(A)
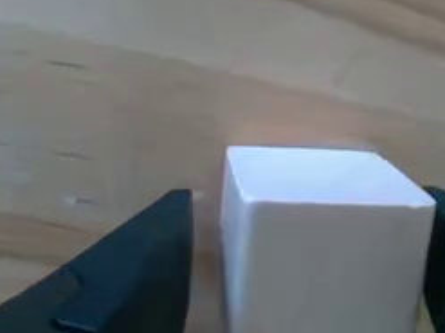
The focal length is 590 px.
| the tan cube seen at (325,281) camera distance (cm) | 8.7 |
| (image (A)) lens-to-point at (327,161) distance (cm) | 10.5 |
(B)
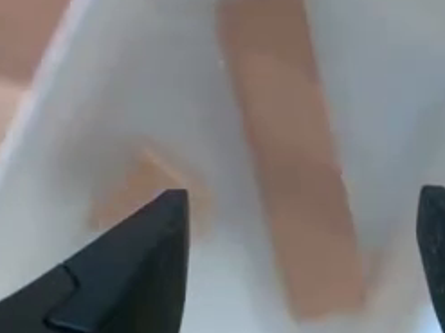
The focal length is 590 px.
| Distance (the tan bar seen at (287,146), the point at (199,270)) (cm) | 5.9 |
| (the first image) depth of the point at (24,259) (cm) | 11.7 |
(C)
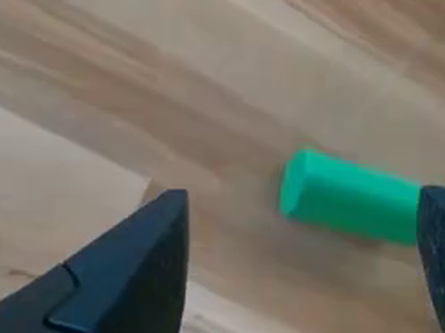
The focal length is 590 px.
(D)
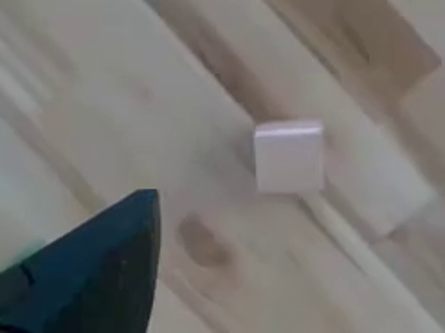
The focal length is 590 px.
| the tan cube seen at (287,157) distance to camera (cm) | 26.7 |
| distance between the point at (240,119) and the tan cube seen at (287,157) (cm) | 4.0 |
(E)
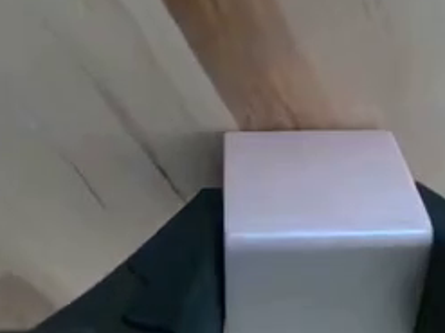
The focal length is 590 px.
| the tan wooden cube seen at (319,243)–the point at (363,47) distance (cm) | 3.5 |
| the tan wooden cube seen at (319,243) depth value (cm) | 8.4 |
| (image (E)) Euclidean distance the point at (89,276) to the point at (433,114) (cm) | 7.9 |
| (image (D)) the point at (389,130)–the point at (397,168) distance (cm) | 2.0 |
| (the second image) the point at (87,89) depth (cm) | 21.3 |
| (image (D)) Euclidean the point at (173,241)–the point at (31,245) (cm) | 8.0 |
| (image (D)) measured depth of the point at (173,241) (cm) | 31.7 |
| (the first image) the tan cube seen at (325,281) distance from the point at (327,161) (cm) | 2.5 |
